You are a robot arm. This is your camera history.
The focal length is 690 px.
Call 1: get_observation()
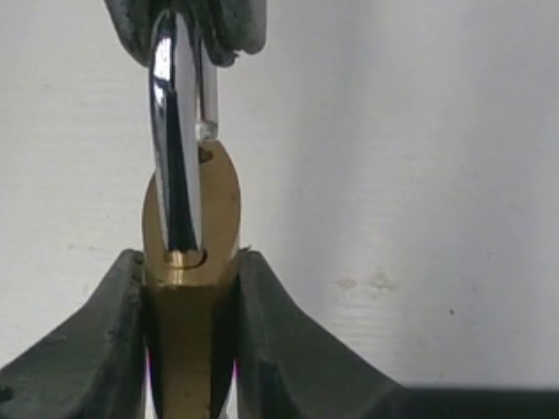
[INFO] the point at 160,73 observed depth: 9.6 cm
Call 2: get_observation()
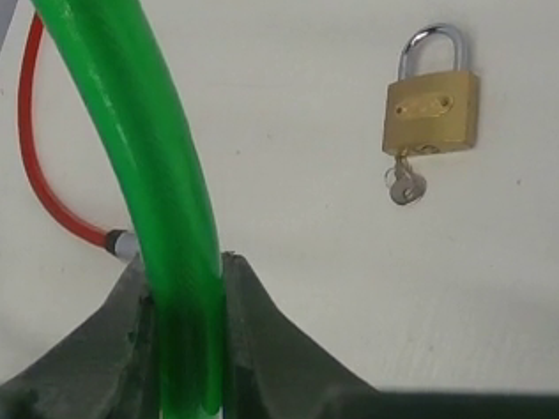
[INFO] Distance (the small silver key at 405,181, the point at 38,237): 37.8 cm
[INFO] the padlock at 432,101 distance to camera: 36.4 cm
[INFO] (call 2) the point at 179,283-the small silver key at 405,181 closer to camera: the point at 179,283
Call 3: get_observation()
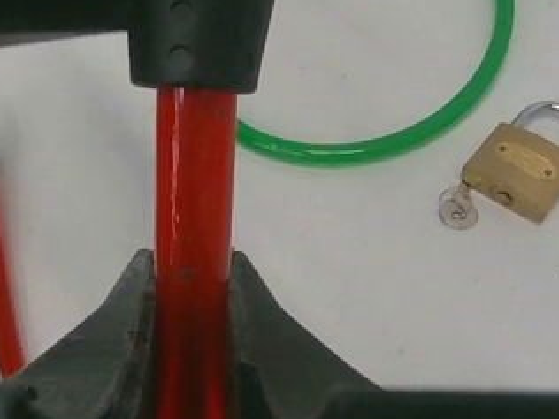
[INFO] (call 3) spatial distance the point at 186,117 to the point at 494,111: 34.7 cm
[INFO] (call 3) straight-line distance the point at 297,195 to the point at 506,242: 11.2 cm
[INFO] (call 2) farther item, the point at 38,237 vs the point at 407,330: the point at 38,237
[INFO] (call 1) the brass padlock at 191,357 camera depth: 11.3 cm
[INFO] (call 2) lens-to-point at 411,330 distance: 35.8 cm
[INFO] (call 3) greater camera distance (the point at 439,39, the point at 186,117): the point at 439,39
